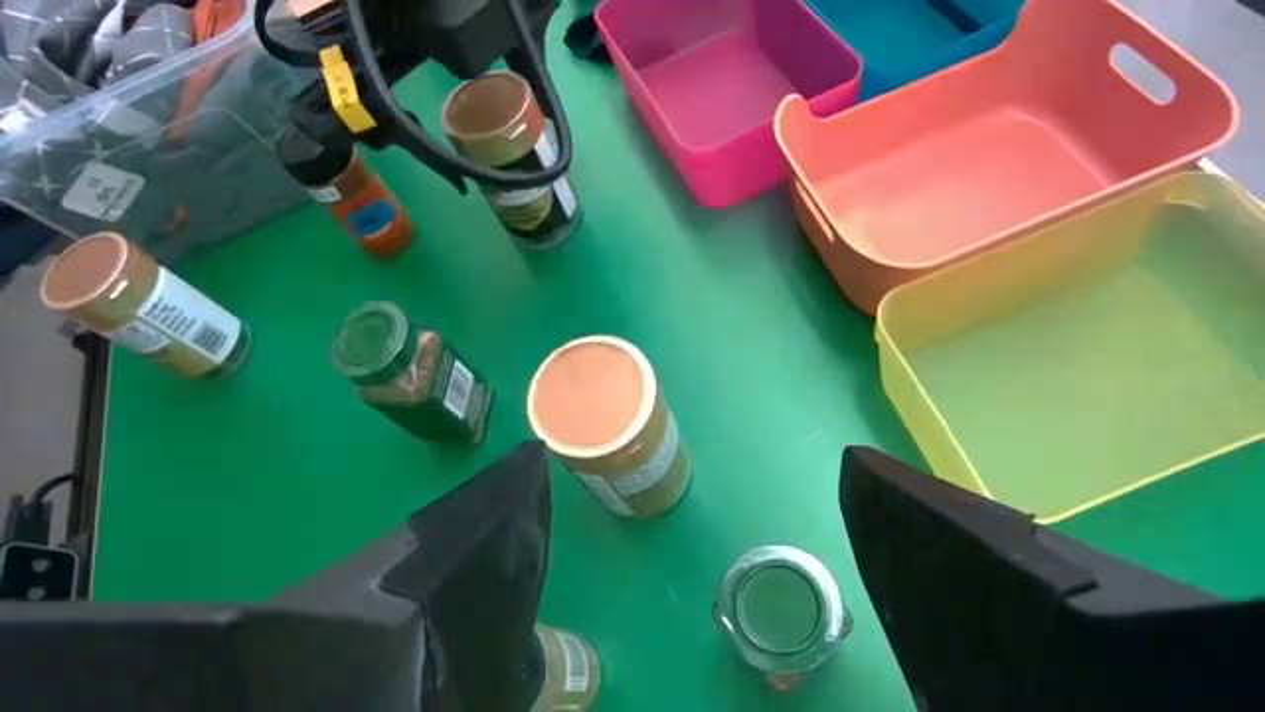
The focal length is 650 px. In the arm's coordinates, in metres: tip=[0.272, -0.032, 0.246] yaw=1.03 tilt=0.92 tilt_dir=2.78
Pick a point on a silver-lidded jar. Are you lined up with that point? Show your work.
Silver-lidded jar: at (779, 612)
Where the gripper would land, going straight down: (758, 616)
Gap right in the image: about 0.008 m
Gap up in the image: about 0.001 m
Image right, in the arm's axes = (cos(yaw), sin(yaw)) = (cos(1.03), sin(1.03)) = (0.515, 0.857)
Image up, in the arm's axes = (-sin(yaw), cos(yaw)) = (-0.857, 0.515)
Move = gap right * image right + gap up * image up = 0.008 * (0.515, 0.857) + 0.001 * (-0.857, 0.515) = (0.003, 0.007) m
New position = tip + move = (0.272, -0.032) + (0.003, 0.007) = (0.275, -0.025) m
Length of the move = sqrt(0.003^2 + 0.007^2) = 0.008 m
Lined up (within 0.02 m)? 0.008 < 0.02, so yes
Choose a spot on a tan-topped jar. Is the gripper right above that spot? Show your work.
Tan-topped jar: at (107, 285)
Where the gripper would land, going straight down: (758, 616)
Gap right in the image: about -0.371 m
Gap up in the image: about 0.195 m
Image right, in the arm's axes = (cos(yaw), sin(yaw)) = (cos(1.03), sin(1.03)) = (0.515, 0.857)
Image up, in the arm's axes = (-sin(yaw), cos(yaw)) = (-0.857, 0.515)
Move = gap right * image right + gap up * image up = -0.371 * (0.515, 0.857) + 0.195 * (-0.857, 0.515) = (-0.358, -0.218) m
New position = tip + move = (0.272, -0.032) + (-0.358, -0.218) = (-0.086, -0.250) m
Length of the move = sqrt((-0.358)^2 + (-0.218)^2) = 0.419 m
Lined up (within 0.02 m)? 0.419 >= 0.02, so no
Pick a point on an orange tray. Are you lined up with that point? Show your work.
Orange tray: at (1024, 135)
Where the gripper would land, going straight down: (758, 616)
Gap right in the image: about 0.194 m
Gap up in the image: about 0.306 m
Image right, in the arm's axes = (cos(yaw), sin(yaw)) = (cos(1.03), sin(1.03)) = (0.515, 0.857)
Image up, in the arm's axes = (-sin(yaw), cos(yaw)) = (-0.857, 0.515)
Move = gap right * image right + gap up * image up = 0.194 * (0.515, 0.857) + 0.306 * (-0.857, 0.515) = (-0.162, 0.324) m
New position = tip + move = (0.272, -0.032) + (-0.162, 0.324) = (0.110, 0.292) m
Length of the move = sqrt((-0.162)^2 + 0.324^2) = 0.362 m
Lined up (within 0.02 m)? 0.362 >= 0.02, so no
